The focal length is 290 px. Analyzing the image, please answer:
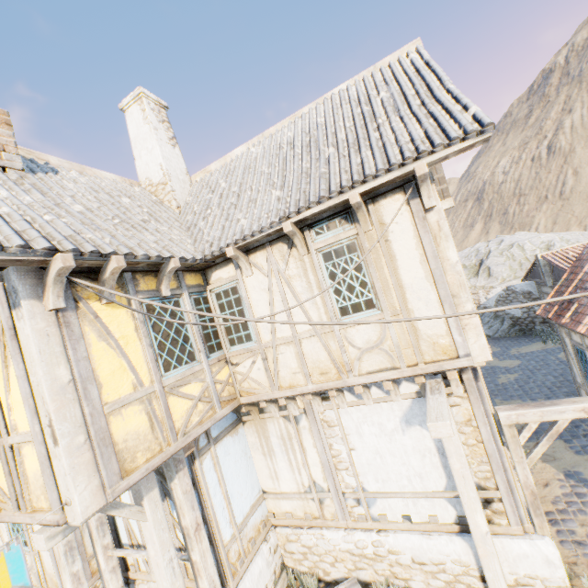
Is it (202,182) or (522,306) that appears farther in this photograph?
(202,182)

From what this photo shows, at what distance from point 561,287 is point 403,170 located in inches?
338

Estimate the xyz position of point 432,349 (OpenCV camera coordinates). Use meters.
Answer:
(2.13, 0.86, 4.53)

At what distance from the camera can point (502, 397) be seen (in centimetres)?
1113

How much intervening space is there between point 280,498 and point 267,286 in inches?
190

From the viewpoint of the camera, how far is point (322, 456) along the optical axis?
6035 millimetres

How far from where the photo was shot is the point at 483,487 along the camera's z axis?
4.94 m

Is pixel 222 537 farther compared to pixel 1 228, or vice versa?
pixel 222 537

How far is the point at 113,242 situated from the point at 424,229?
4531mm

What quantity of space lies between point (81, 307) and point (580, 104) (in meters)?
73.9

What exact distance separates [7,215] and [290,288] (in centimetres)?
391

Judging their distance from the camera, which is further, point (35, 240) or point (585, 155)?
point (585, 155)

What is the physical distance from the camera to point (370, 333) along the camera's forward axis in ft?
16.0

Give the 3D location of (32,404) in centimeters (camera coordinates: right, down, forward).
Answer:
(-300, 127, 338)

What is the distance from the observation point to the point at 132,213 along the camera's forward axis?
19.7 ft

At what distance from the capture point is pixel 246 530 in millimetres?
6023

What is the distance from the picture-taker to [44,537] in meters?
3.35

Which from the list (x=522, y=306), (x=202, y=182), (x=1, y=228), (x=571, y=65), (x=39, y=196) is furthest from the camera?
(x=571, y=65)

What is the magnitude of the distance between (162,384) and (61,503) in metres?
1.68

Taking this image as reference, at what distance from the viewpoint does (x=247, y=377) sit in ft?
19.4

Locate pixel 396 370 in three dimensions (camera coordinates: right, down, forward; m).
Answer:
(1.65, 1.23, 4.72)

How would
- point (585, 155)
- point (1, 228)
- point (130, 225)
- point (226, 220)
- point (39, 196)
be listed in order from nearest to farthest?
point (1, 228) → point (39, 196) → point (130, 225) → point (226, 220) → point (585, 155)

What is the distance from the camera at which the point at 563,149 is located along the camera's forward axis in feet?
151
